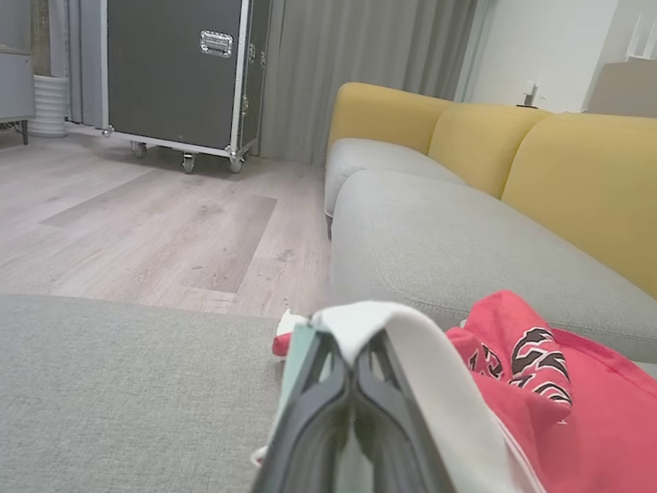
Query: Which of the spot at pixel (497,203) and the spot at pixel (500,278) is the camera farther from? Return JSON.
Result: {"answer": "spot at pixel (497,203)"}
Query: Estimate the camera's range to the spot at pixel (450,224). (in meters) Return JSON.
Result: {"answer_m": 0.90}
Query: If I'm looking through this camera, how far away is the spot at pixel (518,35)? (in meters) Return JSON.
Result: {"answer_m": 2.52}
